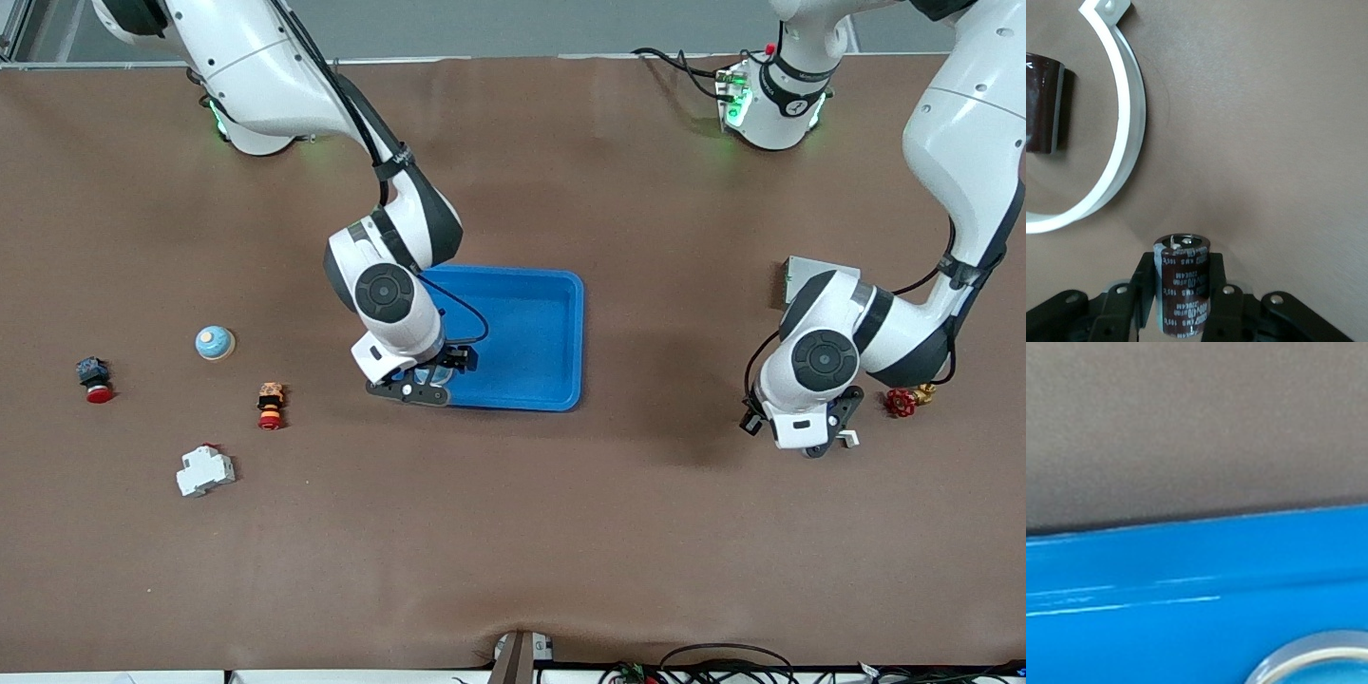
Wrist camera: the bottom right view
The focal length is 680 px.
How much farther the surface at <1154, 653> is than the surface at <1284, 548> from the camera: 3.5 centimeters.
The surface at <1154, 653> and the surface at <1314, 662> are 4.7 centimeters apart.
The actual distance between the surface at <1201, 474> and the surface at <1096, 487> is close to 2.8 centimeters.
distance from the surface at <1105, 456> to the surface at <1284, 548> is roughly 5.8 centimeters
